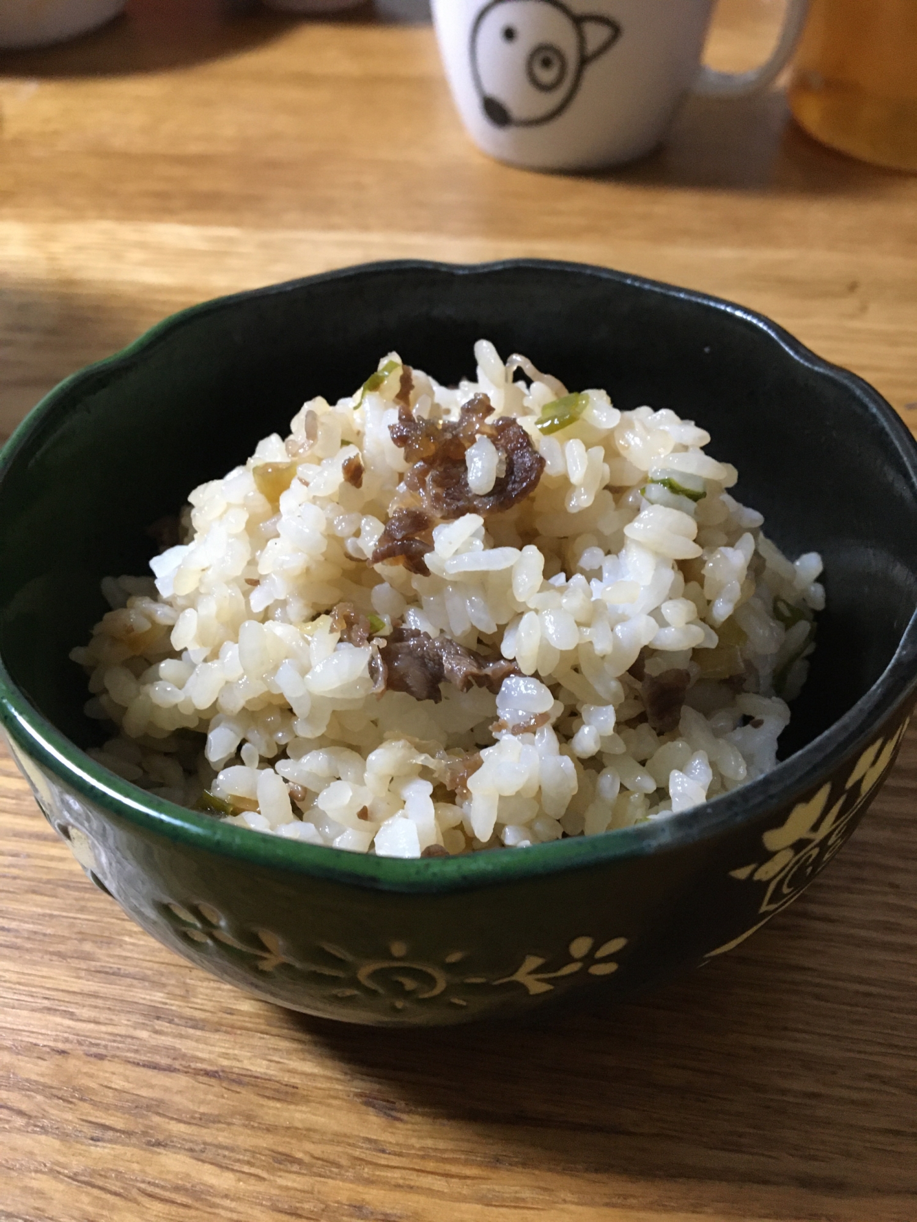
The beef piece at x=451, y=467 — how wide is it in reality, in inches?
0.8 in.
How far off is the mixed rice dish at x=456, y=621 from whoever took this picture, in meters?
0.226 m.
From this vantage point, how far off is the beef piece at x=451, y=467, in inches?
9.2 in.
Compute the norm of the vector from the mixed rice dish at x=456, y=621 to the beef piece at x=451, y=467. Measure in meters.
0.022 m.
